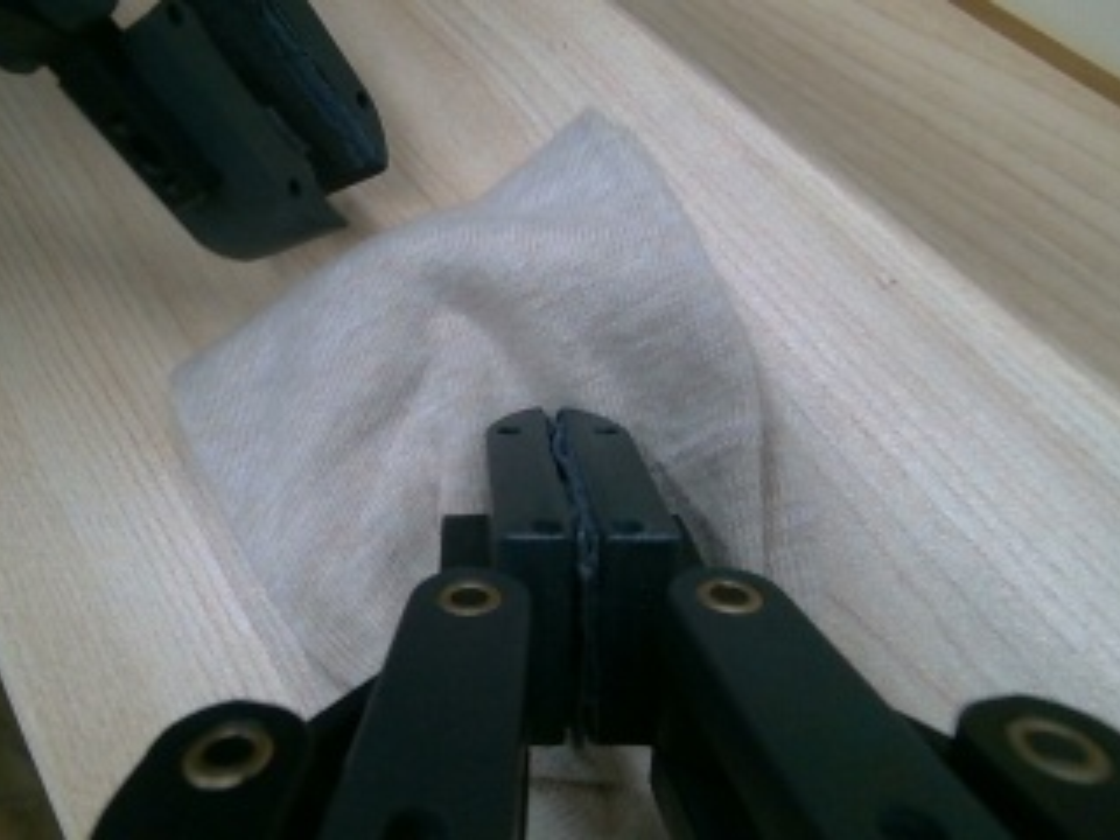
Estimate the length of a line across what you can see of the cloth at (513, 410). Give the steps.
Real size ~ 9.1 cm
Edges: (233, 531), (732, 317)
Size in the image = sqrt((732 - 233)**2 + (531 - 317)**2) = 543 px
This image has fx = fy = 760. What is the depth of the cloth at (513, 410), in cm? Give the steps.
Depth = focal length * real size / size in the image = 760 * 9.1 / 543 = 12.7 cm
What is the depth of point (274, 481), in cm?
12.8
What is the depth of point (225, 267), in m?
0.152
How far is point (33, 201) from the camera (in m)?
0.167
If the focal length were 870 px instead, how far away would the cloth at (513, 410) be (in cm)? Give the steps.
Depth = focal length * real size / size in the image = 870 * 9.1 / 543 = 14.6 cm
